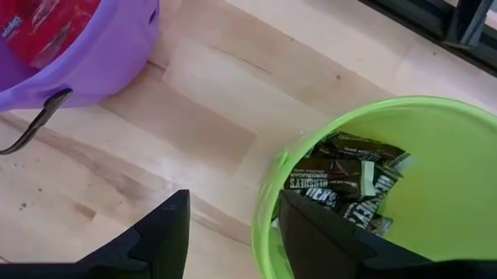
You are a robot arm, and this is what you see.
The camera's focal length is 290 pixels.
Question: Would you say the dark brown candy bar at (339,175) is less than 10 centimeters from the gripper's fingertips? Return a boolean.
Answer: false

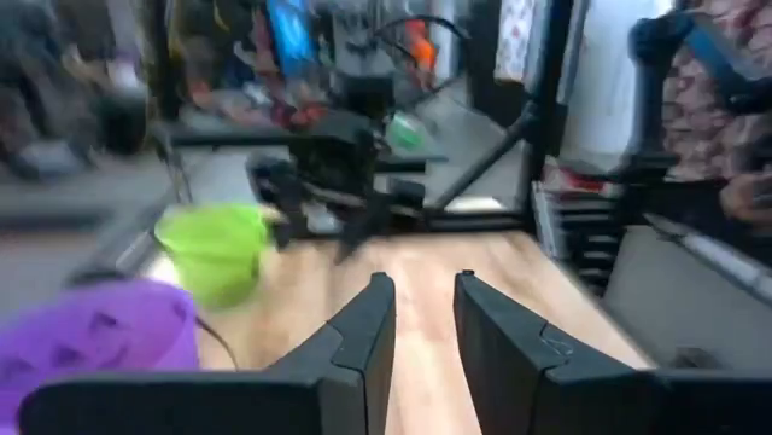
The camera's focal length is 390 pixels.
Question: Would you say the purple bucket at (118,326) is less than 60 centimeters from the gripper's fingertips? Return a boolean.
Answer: true

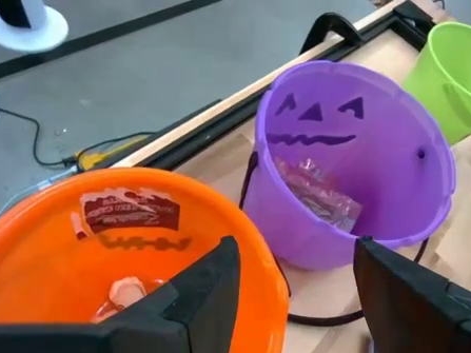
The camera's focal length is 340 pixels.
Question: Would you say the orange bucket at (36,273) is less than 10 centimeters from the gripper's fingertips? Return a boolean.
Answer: false

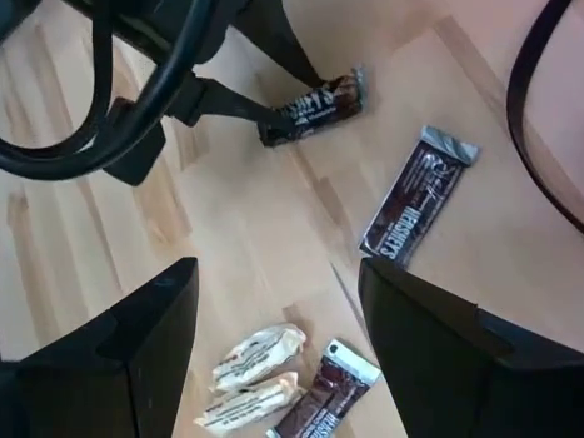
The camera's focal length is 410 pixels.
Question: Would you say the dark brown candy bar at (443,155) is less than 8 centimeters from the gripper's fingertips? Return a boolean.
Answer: false

